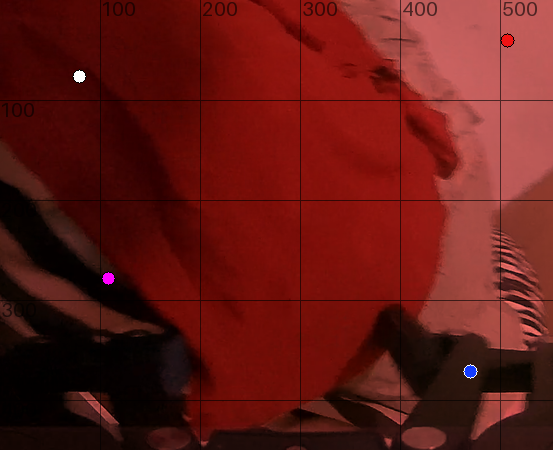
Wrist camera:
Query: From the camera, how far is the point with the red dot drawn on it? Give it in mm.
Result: Its depth is about 1306 mm.
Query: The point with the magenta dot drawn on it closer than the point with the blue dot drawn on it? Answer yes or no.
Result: no
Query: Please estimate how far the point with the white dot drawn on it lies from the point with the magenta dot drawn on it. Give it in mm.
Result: About 68 mm apart.
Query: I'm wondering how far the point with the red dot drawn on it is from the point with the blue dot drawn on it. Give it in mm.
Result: About 1619 mm.
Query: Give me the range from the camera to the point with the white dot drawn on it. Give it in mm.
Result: Estimated at 112 mm.
